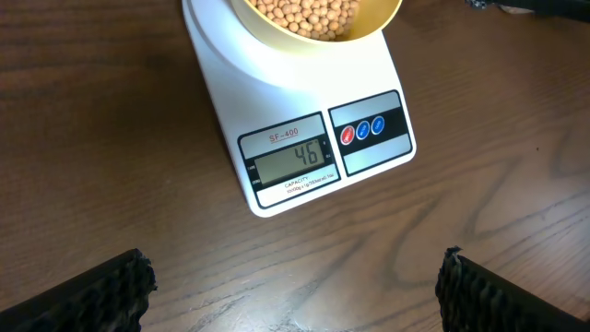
The real-world length of the grey display located at (x=300, y=157) comes to approximately 5.0 centimeters.
The estimated width of the grey display located at (x=300, y=157) is 1.9 centimeters.
